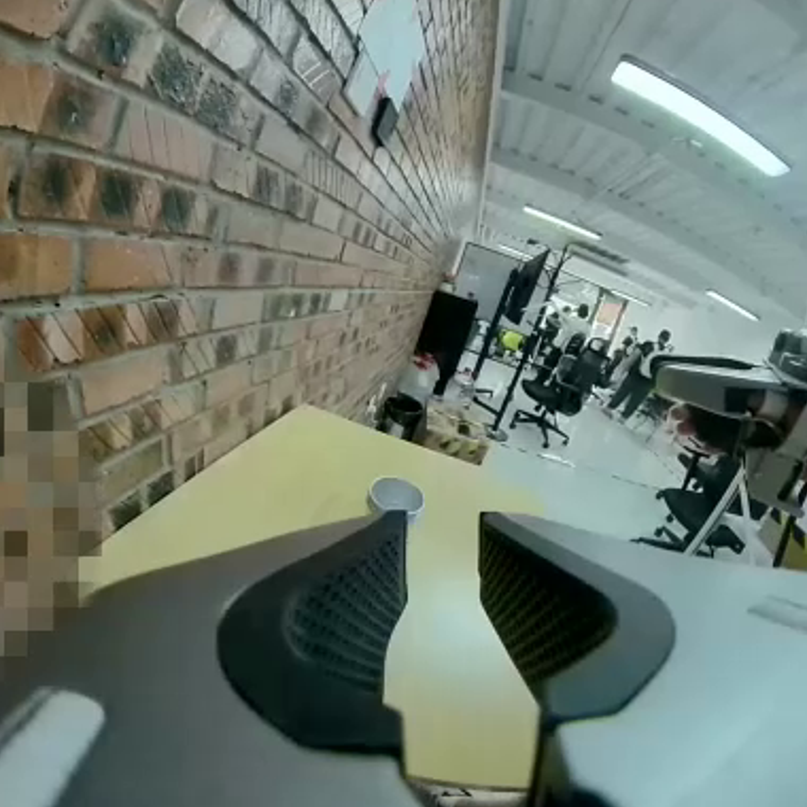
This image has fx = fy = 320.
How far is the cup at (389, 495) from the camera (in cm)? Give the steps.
Actual size ~ 7.8 cm
Edges: (371, 489), (423, 507)
Apparent size = sqrt((423 - 371)**2 + (507 - 489)**2) = 55 px
Depth = focal length * actual size / apparent size = 320 * 7.8 / 55 = 45.4 cm
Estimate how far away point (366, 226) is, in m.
0.79
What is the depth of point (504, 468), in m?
2.33
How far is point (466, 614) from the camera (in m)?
0.35
